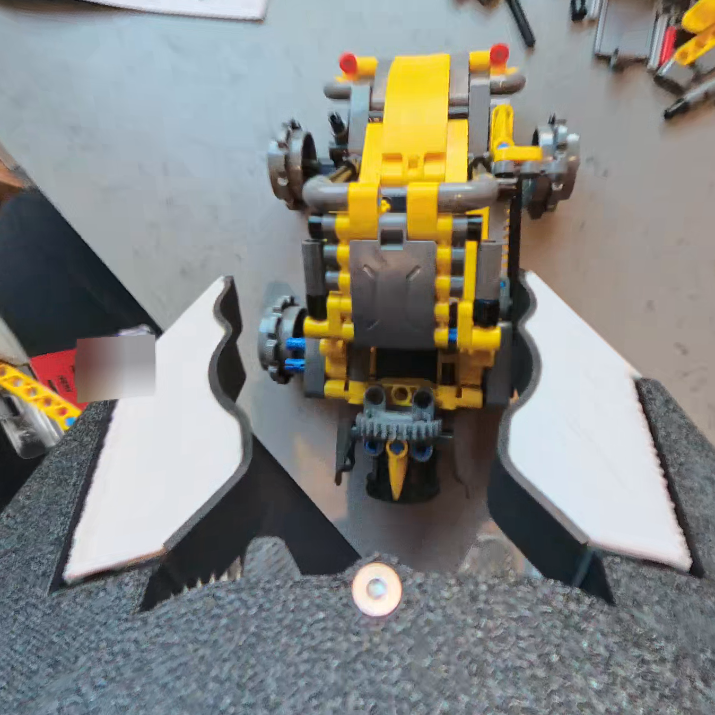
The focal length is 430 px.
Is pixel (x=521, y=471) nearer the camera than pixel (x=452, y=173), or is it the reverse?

pixel (x=521, y=471)

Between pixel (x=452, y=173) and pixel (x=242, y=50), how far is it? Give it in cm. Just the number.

16.1

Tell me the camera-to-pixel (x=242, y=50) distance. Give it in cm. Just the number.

21.6

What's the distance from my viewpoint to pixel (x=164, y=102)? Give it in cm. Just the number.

22.6

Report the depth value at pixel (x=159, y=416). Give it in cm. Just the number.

8.4

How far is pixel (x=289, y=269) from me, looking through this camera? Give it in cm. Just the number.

21.7

